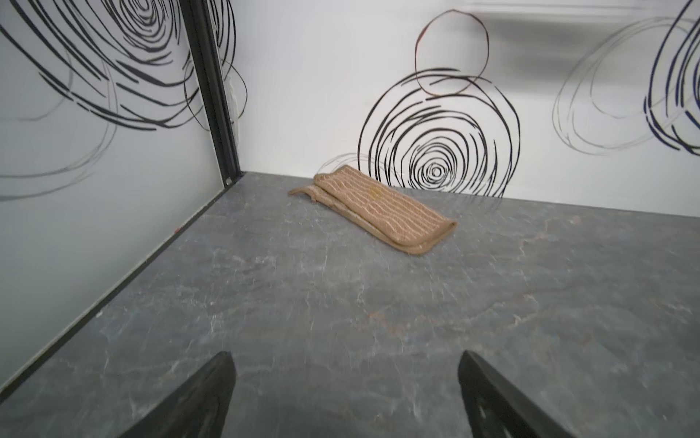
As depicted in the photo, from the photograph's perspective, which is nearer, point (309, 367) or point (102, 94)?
point (309, 367)

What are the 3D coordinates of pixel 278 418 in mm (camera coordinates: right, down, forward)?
(-49, 131, 175)

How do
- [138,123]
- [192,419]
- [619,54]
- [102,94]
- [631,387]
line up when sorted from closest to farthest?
[192,419] → [631,387] → [102,94] → [138,123] → [619,54]

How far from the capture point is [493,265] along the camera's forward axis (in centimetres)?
31.4

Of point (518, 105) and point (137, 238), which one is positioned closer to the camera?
point (137, 238)

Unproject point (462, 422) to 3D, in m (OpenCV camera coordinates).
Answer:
(0.084, 0.136, 0.179)

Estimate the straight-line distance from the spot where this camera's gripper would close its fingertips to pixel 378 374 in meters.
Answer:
0.130

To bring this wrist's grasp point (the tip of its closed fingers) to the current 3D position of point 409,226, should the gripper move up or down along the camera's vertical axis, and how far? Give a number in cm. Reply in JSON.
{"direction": "up", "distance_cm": 4.5}

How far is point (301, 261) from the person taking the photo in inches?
11.94

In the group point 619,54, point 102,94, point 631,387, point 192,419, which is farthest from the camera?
point 619,54

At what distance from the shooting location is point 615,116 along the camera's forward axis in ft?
1.402

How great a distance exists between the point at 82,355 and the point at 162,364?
0.068 metres

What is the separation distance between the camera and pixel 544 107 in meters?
0.436

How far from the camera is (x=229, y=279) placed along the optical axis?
274mm

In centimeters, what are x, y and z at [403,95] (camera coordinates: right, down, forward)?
(10.3, -22.2, 45.6)

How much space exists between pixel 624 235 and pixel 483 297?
12.59 inches

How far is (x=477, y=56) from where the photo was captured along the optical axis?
0.414 m

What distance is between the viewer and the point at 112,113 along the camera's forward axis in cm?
29.8

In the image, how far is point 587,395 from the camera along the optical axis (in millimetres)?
197

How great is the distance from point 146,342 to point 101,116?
0.253 meters

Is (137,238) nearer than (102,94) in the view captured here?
No

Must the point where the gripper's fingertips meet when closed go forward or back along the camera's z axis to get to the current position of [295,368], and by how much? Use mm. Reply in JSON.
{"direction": "forward", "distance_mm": 108}

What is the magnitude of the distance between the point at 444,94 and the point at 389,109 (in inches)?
3.97

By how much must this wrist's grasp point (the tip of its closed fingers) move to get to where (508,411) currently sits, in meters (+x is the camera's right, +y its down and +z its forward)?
(0.045, -0.003, -0.028)

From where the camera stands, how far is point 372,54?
43.3 cm

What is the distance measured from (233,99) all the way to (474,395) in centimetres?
57.1

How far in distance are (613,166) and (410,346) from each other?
1.797ft
